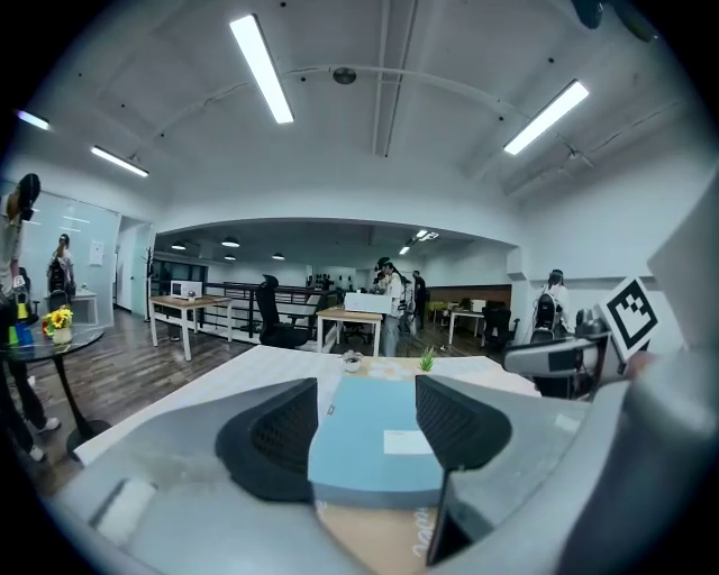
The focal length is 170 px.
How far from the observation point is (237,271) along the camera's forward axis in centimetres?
467.5

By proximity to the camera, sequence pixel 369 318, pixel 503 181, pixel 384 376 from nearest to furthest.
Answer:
pixel 384 376, pixel 369 318, pixel 503 181

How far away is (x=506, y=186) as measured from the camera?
2315 millimetres

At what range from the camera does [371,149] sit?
2.355m

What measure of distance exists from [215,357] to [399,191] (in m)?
3.653

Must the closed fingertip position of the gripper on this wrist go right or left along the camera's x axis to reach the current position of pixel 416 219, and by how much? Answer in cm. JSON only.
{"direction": "right", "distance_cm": 77.5}

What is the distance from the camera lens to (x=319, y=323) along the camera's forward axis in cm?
196.4

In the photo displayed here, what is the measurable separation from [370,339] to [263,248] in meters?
4.224

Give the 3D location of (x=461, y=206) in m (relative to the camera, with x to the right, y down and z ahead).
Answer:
(1.592, -1.446, 2.425)

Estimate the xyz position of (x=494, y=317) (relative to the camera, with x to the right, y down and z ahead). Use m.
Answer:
(2.158, 0.413, 2.415)

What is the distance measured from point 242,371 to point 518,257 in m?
3.864

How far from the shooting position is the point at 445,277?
5.257 metres

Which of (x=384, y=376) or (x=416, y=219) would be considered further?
(x=416, y=219)

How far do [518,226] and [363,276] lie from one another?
4139 mm

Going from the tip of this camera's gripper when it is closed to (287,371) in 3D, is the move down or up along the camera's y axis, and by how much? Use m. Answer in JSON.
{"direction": "down", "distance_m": 0.233}

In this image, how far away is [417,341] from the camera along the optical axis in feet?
11.611

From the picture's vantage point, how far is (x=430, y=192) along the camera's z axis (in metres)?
2.423

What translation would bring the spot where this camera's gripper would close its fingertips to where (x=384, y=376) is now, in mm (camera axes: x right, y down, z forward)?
(63, 259, 476)

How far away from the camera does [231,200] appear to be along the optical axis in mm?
2404

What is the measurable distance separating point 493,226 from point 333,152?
302.7 centimetres

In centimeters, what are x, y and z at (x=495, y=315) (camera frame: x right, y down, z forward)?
(214.7, 37.1, 237.7)

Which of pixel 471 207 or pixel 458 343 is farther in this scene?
pixel 458 343

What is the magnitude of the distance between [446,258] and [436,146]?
12.213 ft

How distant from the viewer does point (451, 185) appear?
2413 millimetres

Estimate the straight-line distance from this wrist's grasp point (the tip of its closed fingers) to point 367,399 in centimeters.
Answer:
32.1

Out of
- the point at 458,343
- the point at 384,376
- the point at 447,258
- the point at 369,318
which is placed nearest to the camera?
the point at 384,376
